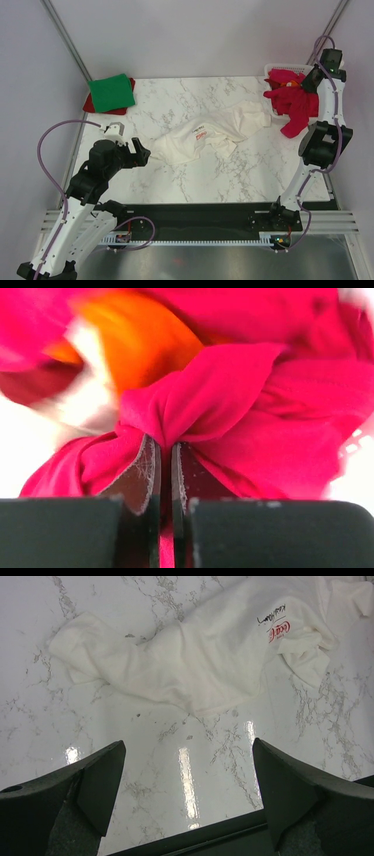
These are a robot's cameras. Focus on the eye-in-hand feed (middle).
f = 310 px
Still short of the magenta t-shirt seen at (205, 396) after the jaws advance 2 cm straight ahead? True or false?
False
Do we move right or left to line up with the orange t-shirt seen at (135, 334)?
Left
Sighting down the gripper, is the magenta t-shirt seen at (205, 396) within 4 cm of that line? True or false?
True
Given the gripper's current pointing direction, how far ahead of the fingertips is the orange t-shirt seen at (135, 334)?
About 76 mm
